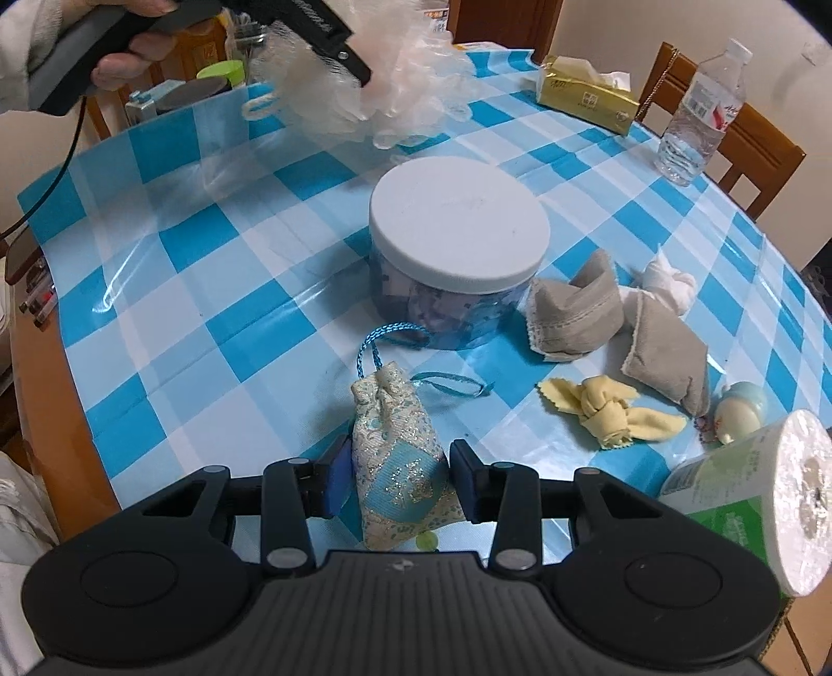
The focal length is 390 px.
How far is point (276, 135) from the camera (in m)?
0.31
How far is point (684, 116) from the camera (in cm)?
28.8
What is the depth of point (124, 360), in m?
0.20
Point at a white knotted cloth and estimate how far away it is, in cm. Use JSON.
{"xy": [671, 283], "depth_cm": 22.8}
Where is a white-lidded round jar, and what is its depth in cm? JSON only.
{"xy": [458, 223], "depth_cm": 18.0}
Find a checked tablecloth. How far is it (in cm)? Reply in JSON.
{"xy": [207, 290], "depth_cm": 23.1}
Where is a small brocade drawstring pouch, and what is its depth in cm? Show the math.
Location: (387, 416)
Edge pixels: (352, 444), (433, 428)
Size in the image = √((433 - 352)² + (444 - 428)²) = 83 px
Real size ≈ 3.1 cm
Depth = focal length · real size / size in the image = 390 · 3.1 / 83 = 14.6 cm
